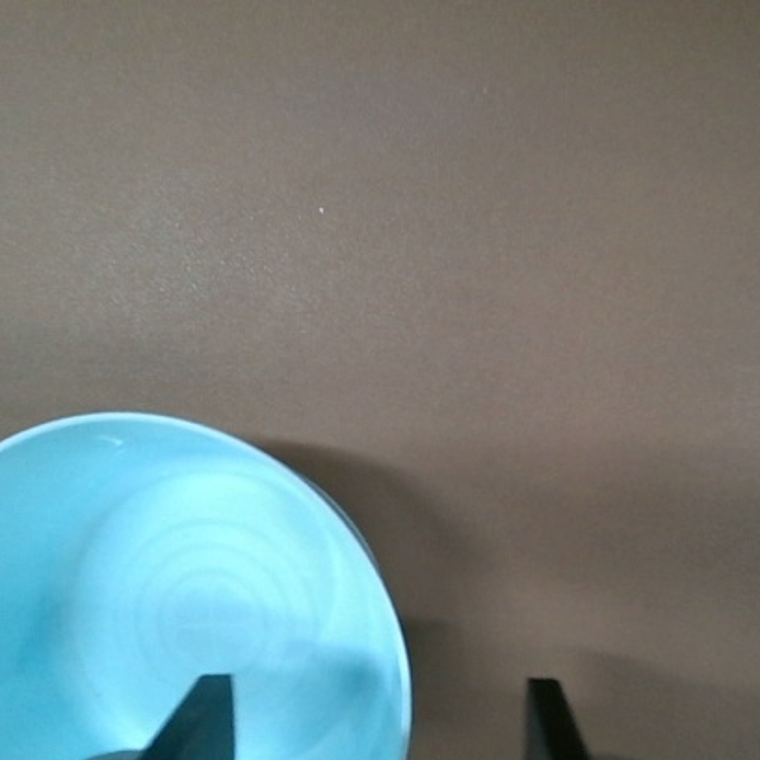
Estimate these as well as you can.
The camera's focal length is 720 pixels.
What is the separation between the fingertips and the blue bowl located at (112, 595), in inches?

3.3 inches

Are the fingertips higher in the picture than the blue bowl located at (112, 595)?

no

